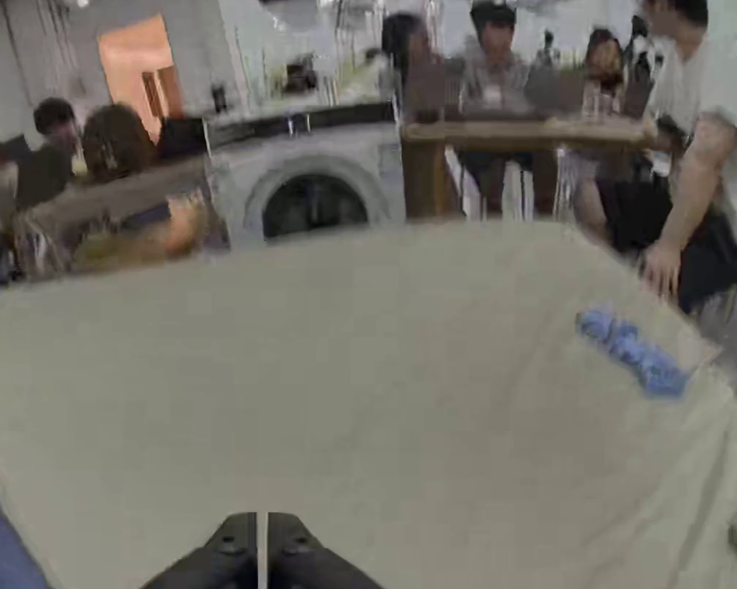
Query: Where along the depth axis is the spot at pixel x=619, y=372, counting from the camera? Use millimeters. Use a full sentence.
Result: From the lens, the spot at pixel x=619, y=372 is about 500 mm away.
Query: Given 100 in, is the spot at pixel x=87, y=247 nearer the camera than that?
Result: Yes
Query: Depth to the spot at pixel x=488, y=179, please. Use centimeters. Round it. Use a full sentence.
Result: The depth of the spot at pixel x=488, y=179 is 198 cm.
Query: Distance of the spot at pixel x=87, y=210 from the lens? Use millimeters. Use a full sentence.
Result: The distance between the lens and the spot at pixel x=87, y=210 is 1256 mm.
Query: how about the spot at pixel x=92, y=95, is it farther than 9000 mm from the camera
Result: No
